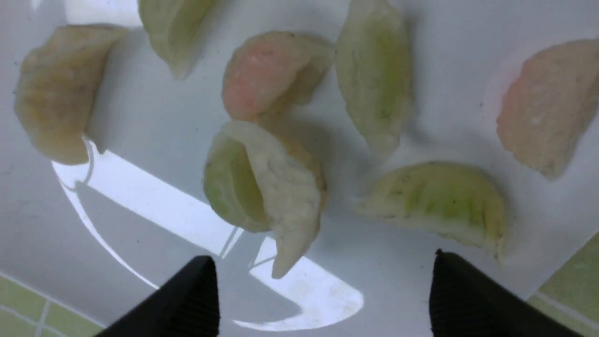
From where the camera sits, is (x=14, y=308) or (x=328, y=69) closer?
(x=328, y=69)

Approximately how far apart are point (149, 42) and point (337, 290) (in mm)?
122

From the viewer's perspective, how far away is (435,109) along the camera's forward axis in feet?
0.477

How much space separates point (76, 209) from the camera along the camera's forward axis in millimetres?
181

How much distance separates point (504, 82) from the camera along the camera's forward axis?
13.8cm

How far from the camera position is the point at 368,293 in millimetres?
179

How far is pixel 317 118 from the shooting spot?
0.490 feet

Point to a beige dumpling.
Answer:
(285, 187)

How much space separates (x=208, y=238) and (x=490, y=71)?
0.123 metres

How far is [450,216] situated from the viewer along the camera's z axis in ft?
0.481

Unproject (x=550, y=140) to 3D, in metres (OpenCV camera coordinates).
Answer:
(0.082, -0.011, 0.140)

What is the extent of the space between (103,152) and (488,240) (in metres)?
0.148

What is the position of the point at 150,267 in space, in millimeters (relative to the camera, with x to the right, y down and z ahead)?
(-66, 42, 189)

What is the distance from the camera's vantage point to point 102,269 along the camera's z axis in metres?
0.194

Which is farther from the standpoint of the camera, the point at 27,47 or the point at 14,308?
the point at 14,308

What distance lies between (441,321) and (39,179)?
0.534ft

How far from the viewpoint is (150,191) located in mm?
171
